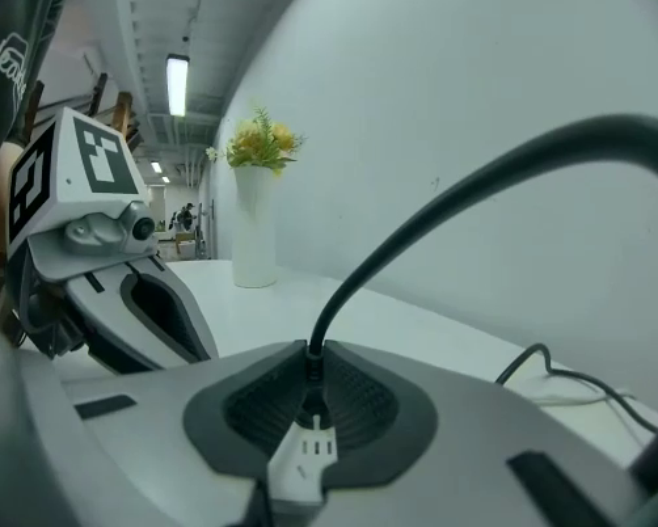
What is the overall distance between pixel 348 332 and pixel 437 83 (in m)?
0.441

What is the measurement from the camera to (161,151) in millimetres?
2762

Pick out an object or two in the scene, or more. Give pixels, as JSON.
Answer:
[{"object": "cord", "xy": [417, 226]}]

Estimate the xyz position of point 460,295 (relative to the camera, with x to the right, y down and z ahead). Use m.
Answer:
(0.207, 0.053, 0.285)

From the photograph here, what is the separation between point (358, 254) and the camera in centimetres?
45.8

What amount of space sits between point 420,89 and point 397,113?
0.064 m

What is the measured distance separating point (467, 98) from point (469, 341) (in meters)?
0.364

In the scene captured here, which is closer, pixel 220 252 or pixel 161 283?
pixel 161 283

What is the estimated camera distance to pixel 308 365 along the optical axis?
0.106 meters

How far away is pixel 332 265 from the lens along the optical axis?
534 millimetres

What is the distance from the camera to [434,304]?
1.048ft

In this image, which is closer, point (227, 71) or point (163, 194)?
point (227, 71)

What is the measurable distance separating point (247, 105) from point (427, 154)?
150.7 cm

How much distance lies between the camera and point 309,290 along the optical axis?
39.8cm

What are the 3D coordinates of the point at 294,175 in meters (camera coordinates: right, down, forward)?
(-0.122, -0.316, 0.656)

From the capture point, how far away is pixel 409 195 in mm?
340

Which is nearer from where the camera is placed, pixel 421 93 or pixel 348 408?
pixel 348 408

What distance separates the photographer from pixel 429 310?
327mm
